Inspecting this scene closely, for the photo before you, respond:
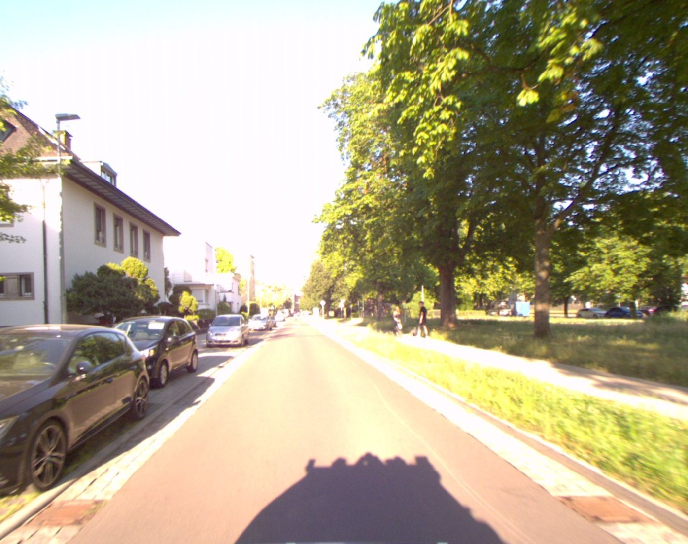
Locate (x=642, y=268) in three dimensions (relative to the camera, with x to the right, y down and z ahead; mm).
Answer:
(26384, 30, 44403)

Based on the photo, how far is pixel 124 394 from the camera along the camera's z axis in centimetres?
554

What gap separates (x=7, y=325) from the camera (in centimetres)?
1692

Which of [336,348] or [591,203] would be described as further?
[336,348]

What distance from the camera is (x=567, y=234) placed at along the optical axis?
17678 millimetres

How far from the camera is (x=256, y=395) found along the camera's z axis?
8772mm

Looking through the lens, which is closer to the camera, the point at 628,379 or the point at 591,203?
the point at 628,379

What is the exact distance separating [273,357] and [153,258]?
1792 centimetres

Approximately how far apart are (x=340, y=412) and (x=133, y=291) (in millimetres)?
13228

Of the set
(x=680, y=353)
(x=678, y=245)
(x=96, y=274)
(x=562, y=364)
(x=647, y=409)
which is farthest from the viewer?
(x=96, y=274)

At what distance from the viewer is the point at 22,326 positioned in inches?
669

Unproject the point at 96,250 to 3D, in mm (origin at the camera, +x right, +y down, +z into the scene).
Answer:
(-12257, -1035, 20918)

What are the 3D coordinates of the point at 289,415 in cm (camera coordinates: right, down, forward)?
(-104, 260, 785)

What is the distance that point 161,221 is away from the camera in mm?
28420

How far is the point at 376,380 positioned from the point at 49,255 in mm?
14501

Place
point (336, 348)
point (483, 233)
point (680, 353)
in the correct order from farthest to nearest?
point (483, 233), point (336, 348), point (680, 353)

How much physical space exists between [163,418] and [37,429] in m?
3.48

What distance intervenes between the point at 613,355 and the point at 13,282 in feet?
72.0

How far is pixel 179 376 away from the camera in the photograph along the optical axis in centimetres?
1121

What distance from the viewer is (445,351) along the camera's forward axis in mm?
19735

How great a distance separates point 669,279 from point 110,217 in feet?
160

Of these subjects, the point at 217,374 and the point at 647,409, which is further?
the point at 217,374

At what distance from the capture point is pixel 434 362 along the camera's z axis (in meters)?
14.0
